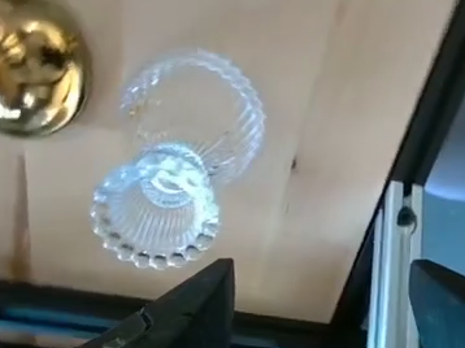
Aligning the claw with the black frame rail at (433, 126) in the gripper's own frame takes 0.066 m right and 0.022 m up.
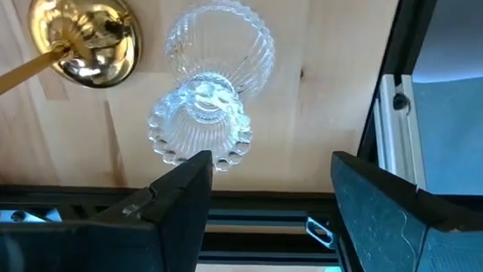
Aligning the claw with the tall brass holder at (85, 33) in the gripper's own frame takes 0.103 m left and 0.046 m up.
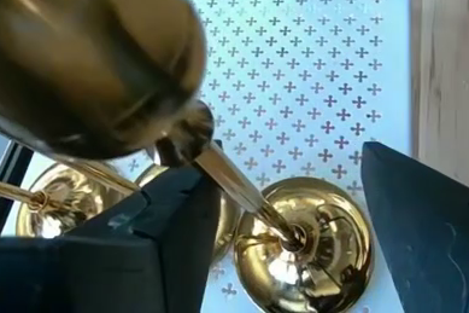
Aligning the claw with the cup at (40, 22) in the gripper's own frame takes 0.035 m left and 0.048 m up.
